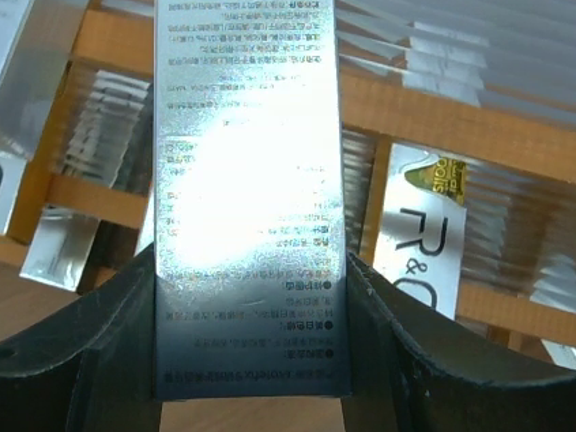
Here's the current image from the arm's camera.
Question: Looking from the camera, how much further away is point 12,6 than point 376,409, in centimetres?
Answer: 7.1

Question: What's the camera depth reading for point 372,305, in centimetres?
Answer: 10.0

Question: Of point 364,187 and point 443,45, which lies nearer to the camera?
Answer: point 443,45

